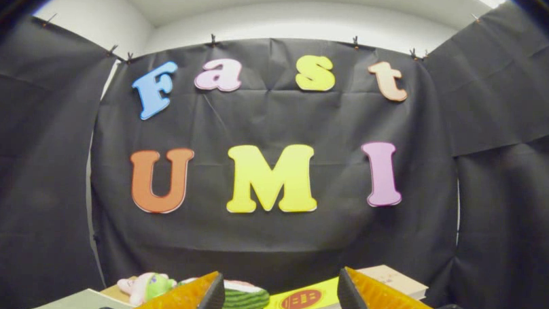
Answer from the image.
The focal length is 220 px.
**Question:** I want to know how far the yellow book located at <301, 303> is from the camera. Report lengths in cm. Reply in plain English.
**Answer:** It's roughly 47.3 cm from the lens.

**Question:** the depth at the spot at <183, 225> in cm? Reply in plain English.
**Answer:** Approximately 78.6 cm.

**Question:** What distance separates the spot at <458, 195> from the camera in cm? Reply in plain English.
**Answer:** Around 70.9 cm.

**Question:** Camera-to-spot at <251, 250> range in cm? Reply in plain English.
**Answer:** Approximately 75.3 cm.

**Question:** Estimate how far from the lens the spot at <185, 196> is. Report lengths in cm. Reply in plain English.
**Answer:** Looks like 81.9 cm.

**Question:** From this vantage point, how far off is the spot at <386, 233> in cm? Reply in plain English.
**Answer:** Its depth is about 76.5 cm.

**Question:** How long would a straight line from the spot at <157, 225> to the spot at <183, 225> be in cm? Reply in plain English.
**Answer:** ~13.0 cm

